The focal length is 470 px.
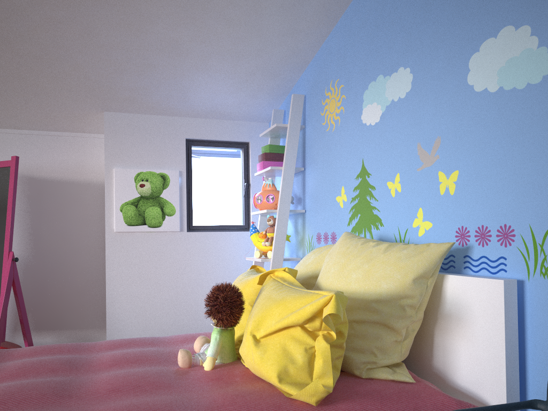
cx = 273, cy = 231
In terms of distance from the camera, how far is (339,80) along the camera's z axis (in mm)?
2580

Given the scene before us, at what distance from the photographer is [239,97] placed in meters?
3.27

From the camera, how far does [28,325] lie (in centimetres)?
297

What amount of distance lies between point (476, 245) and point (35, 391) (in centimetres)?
152

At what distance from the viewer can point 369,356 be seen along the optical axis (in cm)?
160

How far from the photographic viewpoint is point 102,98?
3.12 meters

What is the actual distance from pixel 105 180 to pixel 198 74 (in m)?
0.99

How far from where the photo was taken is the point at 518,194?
146 centimetres

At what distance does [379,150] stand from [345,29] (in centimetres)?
76

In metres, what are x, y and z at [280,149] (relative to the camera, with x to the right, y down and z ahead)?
(0.04, -0.55, 3.17)

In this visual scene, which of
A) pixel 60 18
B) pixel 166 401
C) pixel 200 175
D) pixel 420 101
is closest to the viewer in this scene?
pixel 166 401

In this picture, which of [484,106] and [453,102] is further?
[453,102]

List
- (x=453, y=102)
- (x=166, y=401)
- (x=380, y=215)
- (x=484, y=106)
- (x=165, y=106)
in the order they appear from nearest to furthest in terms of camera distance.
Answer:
1. (x=166, y=401)
2. (x=484, y=106)
3. (x=453, y=102)
4. (x=380, y=215)
5. (x=165, y=106)

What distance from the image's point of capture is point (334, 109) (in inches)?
104

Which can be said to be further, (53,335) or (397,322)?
(53,335)

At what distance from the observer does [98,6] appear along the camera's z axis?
2.30 meters

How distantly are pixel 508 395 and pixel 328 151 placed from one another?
1647 millimetres

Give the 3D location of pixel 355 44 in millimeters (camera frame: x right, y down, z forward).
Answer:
(414, -949, 2406)

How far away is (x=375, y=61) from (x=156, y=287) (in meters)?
2.12

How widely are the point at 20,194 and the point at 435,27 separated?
2.98 m

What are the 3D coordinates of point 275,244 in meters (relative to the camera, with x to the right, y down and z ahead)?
(0.01, 0.08, 2.92)

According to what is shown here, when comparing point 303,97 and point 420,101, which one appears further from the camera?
point 303,97

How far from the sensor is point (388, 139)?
84.1 inches
